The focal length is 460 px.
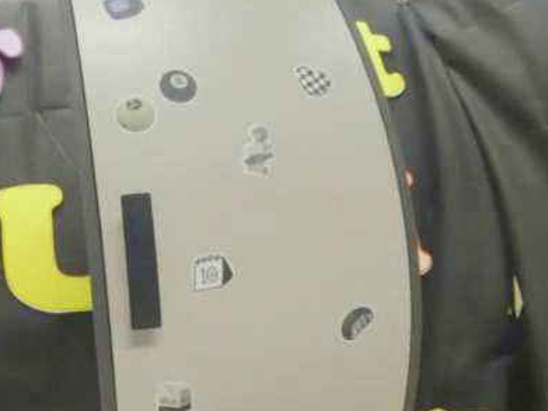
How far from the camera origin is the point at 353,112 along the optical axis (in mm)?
625

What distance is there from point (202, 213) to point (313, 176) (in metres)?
0.157

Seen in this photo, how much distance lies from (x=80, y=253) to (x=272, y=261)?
1.896 feet

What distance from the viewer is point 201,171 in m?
0.537

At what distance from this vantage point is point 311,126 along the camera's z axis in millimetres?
599

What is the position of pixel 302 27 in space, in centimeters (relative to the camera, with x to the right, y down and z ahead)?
(6.7, -29.5, 64.4)

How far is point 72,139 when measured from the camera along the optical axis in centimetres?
100.0

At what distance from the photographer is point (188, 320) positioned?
0.492m

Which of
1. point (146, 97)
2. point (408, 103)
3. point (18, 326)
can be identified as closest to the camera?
point (146, 97)

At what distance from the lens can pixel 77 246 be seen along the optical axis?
3.043ft

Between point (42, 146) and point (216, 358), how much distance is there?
778 mm

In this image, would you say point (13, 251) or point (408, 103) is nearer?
point (13, 251)

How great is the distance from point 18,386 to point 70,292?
0.284 metres

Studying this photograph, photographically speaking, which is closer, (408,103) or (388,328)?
(388,328)

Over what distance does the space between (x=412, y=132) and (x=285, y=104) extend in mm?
928

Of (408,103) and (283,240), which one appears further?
(408,103)

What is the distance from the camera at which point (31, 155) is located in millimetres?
951

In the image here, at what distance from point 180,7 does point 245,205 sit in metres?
0.337

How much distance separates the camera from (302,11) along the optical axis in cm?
65.4

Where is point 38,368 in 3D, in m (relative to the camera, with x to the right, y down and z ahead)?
(-0.490, 0.426, 0.841)

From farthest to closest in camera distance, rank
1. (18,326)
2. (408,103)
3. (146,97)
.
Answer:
(408,103)
(18,326)
(146,97)

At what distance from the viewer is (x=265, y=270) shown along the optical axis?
0.534 metres

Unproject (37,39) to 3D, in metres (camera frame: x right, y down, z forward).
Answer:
(-0.612, -0.539, 1.042)
